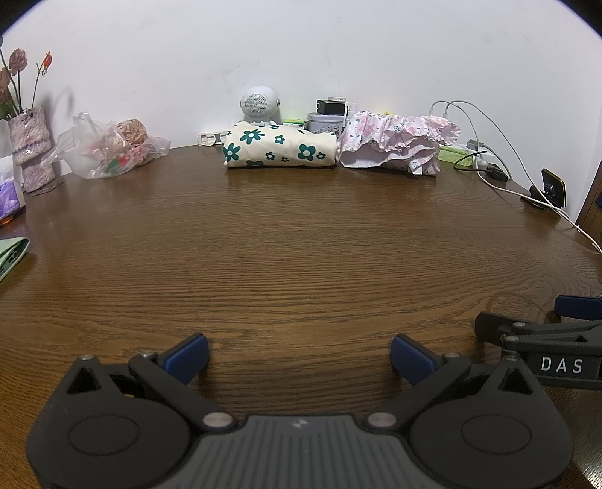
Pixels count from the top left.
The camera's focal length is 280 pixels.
Out of pixel (504, 349) and pixel (318, 93), which is closer in?
pixel (504, 349)
please estimate depth for pixel (178, 202)
I need it in m. Just the number.
0.311
Find the difference in distance from the camera, pixel (246, 410) versus pixel (388, 447). I need it in m. Just the number.
0.068
Check whether pixel (427, 237) lies at a greater depth than pixel (94, 158). True or false?
false
What is the Euclidean distance between pixel (94, 158) and pixel (318, 93) (m)? Just the number.
0.516
